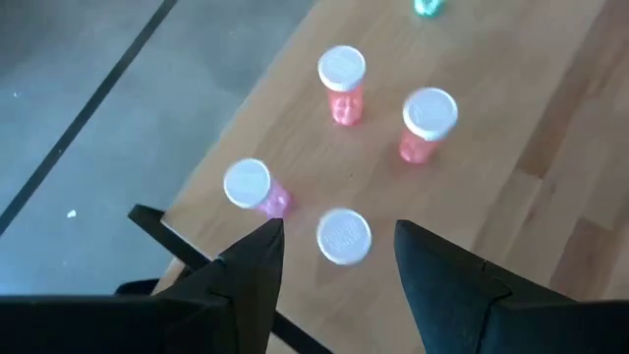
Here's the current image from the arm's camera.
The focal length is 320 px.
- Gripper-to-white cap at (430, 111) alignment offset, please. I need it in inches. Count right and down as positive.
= (1.9, -1.3)
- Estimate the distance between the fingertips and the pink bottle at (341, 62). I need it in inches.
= 4.4
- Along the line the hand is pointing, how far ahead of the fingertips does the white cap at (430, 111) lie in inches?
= 2.8
